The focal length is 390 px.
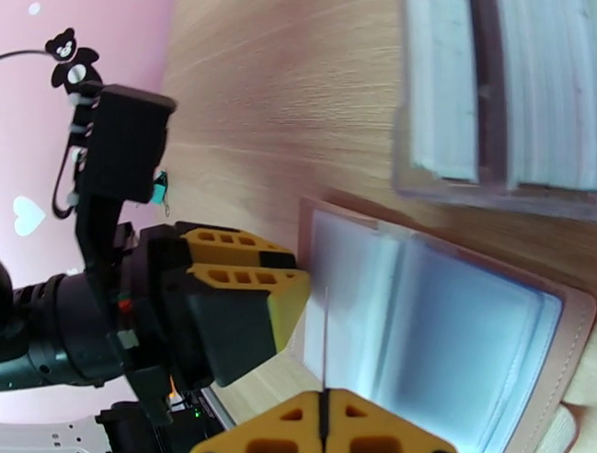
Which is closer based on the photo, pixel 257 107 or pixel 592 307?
pixel 592 307

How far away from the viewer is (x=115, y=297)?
152mm

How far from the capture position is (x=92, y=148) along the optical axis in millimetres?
130

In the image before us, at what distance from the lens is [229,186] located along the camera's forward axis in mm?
319

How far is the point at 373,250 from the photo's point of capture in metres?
0.178

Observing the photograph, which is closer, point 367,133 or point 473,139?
point 473,139

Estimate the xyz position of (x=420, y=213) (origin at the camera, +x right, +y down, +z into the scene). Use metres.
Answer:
(0.050, -0.005, 0.153)

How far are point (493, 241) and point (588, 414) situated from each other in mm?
75

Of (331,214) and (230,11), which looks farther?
(230,11)

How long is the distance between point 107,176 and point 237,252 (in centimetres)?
8.7

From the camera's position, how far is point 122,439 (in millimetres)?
351

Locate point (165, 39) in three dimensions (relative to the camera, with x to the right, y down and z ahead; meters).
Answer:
(-0.234, -0.317, 0.578)

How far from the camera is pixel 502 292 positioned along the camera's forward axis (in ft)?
0.395

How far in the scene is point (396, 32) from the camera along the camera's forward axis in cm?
15.4

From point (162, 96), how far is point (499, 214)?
141mm

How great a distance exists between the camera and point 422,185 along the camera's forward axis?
0.151 m
